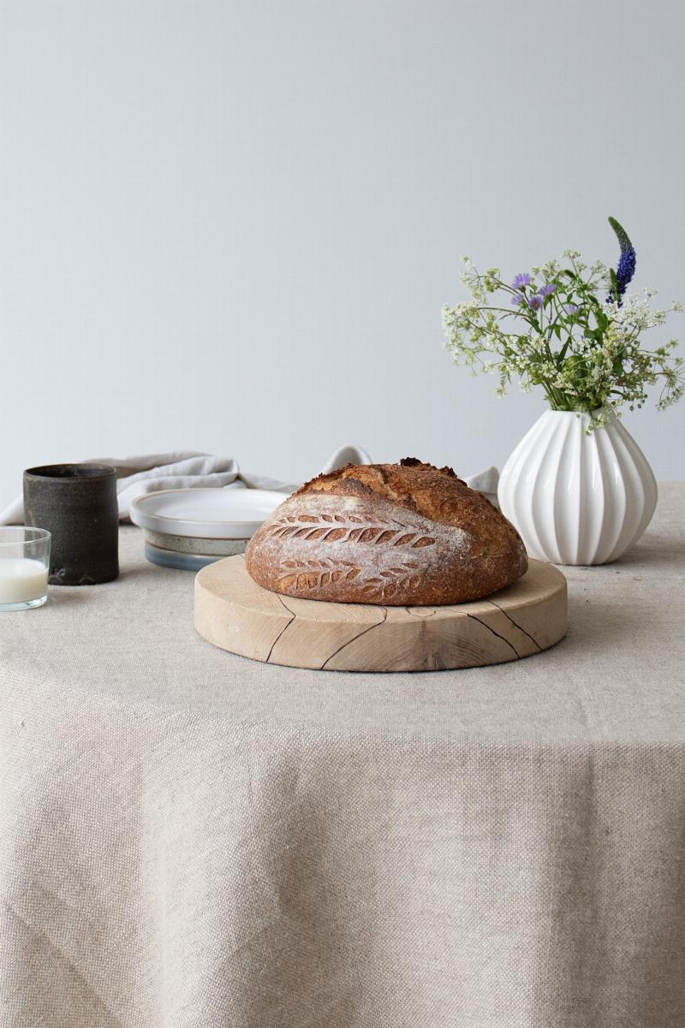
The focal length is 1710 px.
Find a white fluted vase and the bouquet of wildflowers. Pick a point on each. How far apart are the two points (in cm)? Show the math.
White fluted vase: pixel (578, 490), depth: about 161.5 cm
Bouquet of wildflowers: pixel (567, 333), depth: about 160.4 cm
Difference in the image plane: about 14.8 cm
Depth difference = 161.5 - 160.4 = 1.1 cm
Straight-line distance = sqrt(difference in the image plane^2 + depth difference^2) = sqrt(14.8^2 + 1.1^2) = 14.8 cm
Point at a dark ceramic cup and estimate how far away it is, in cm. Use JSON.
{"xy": [76, 519], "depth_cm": 152.7}
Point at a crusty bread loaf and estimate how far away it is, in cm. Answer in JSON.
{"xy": [386, 540], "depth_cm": 134.6}
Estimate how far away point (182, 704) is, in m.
1.248
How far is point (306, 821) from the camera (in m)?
1.194
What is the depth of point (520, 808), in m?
1.177
